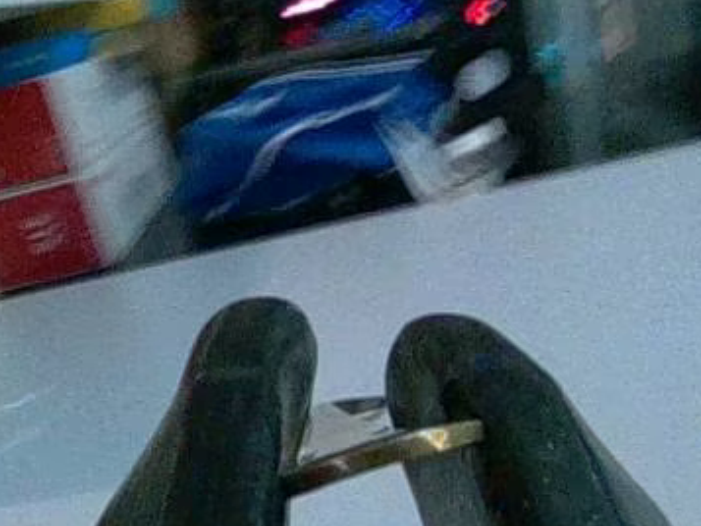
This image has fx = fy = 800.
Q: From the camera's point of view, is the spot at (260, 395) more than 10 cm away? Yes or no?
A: no
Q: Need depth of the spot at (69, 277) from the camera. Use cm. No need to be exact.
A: 82
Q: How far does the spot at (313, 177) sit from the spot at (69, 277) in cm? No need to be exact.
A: 28
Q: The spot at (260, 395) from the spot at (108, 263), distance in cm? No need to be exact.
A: 78
